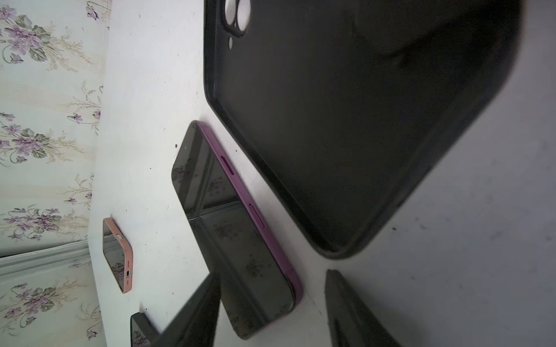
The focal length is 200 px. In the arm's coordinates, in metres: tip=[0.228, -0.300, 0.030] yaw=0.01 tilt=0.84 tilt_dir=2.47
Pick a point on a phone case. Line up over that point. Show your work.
Phone case: pixel (286, 269)
Spot straight below the gripper: (298, 266)
Offset right in the image ≈ -0.006 m
Offset up in the image ≈ -0.003 m
Image right, in the arm's axes = (cos(yaw), sin(yaw)) = (cos(0.01), sin(0.01)) = (1.000, 0.010)
Image up, in the arm's axes = (-sin(yaw), cos(yaw)) = (-0.010, 1.000)
Move = offset right · image right + offset up · image up = -0.006 · (1.000, 0.010) + (-0.003) · (-0.010, 1.000) = (-0.006, -0.003) m
Target = tip + move = (0.228, -0.300) + (-0.006, -0.003) = (0.222, -0.303) m
Distance to move = √((-0.006)² + (-0.003)²) = 0.007 m
Already lined up (within 0.02 m)? 0.007 < 0.02, so yes
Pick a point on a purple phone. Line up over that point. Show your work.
Purple phone: pixel (242, 252)
Spot straight below the gripper: (298, 266)
Offset right in the image ≈ -0.042 m
Offset up in the image ≈ -0.002 m
Image right, in the arm's axes = (cos(yaw), sin(yaw)) = (cos(0.01), sin(0.01)) = (1.000, 0.010)
Image up, in the arm's axes = (-sin(yaw), cos(yaw)) = (-0.010, 1.000)
Move = offset right · image right + offset up · image up = -0.042 · (1.000, 0.010) + (-0.002) · (-0.010, 1.000) = (-0.042, -0.002) m
Target = tip + move = (0.228, -0.300) + (-0.042, -0.002) = (0.186, -0.302) m
Distance to move = √((-0.042)² + (-0.002)²) = 0.042 m
Already lined up (within 0.02 m)? 0.042 ≥ 0.02, so no
